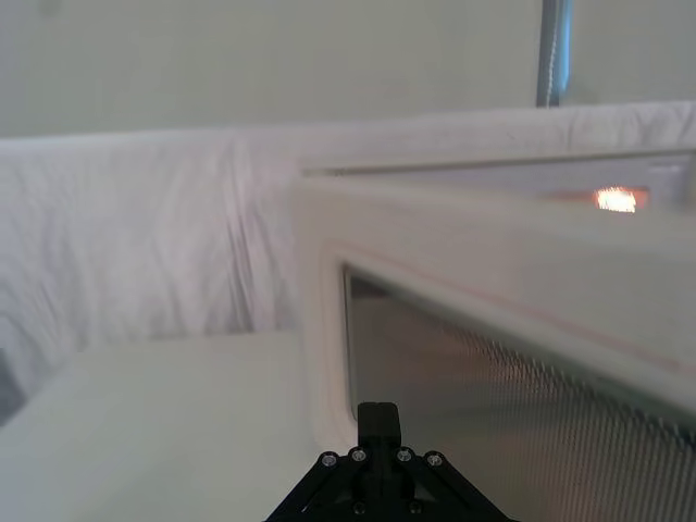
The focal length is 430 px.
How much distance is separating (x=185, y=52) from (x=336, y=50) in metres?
0.289

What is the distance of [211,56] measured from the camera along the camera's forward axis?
82.1 cm

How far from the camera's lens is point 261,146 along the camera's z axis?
649 millimetres

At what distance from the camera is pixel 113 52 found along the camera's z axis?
79.2 centimetres

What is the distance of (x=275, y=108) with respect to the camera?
0.866 metres

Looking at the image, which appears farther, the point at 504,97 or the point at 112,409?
the point at 504,97

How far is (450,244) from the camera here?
0.640 ft

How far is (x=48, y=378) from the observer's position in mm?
705

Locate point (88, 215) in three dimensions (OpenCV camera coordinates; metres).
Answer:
(-0.400, -0.071, 0.652)

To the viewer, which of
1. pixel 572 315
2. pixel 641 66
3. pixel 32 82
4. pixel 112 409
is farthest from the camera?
pixel 641 66

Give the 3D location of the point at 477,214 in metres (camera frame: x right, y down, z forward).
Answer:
(0.053, -0.020, 0.180)

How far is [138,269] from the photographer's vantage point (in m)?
0.677

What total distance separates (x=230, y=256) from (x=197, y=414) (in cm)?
28.4

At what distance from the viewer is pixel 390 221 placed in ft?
0.746

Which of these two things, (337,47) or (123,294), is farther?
(337,47)

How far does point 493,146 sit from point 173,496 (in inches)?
24.36

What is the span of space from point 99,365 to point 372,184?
50.9cm

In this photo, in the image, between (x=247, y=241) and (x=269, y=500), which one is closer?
(x=269, y=500)

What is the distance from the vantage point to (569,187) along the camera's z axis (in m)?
0.334

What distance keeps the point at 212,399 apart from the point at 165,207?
32.1cm

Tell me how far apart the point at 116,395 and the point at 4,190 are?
0.379 meters

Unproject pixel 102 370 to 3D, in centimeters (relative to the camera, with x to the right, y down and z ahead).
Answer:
(-32.3, 14.0, 55.7)

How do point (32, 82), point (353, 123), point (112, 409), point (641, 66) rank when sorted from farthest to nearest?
point (641, 66)
point (32, 82)
point (353, 123)
point (112, 409)
